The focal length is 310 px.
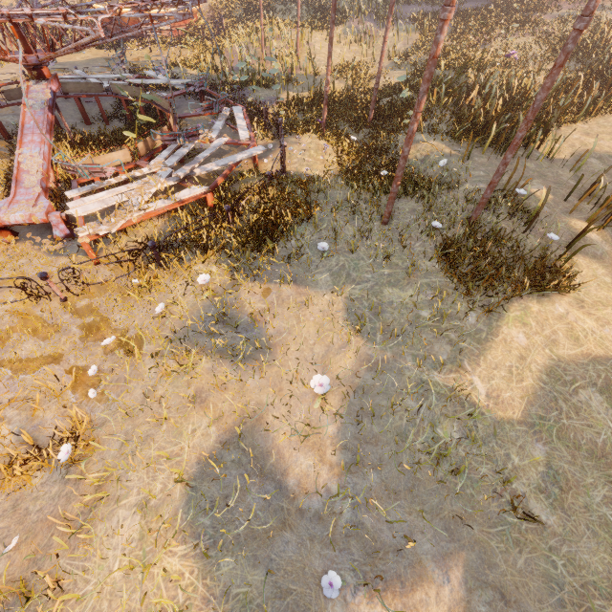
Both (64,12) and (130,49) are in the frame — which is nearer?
(64,12)

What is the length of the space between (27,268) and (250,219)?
5115mm

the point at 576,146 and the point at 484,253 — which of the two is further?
the point at 576,146

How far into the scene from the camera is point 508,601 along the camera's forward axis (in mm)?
3531

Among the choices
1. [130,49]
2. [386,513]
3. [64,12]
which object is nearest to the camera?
[386,513]

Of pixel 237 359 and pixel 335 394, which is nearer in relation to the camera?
pixel 335 394

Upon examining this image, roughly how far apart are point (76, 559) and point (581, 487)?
6516 mm

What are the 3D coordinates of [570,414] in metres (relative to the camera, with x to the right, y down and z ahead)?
(4.13, 1.70, 4.79)

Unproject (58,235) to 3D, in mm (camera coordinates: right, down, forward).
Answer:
(-6005, -1707, 7434)

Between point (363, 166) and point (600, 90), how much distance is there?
1218cm

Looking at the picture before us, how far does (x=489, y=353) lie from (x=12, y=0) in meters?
48.3

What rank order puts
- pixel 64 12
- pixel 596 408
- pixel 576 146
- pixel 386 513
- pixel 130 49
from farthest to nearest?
pixel 130 49
pixel 576 146
pixel 64 12
pixel 596 408
pixel 386 513

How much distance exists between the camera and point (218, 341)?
17.9 ft

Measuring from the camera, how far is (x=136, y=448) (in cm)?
448

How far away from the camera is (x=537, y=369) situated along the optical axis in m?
5.24

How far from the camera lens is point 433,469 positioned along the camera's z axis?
4.36 metres

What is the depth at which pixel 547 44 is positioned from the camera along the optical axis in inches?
690

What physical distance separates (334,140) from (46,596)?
14.0 metres

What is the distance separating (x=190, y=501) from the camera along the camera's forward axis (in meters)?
4.09

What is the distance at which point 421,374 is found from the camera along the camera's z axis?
5.26m

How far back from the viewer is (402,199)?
8.32m

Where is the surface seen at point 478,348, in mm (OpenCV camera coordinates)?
(3087, 761, 5473)

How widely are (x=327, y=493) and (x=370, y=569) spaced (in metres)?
0.95
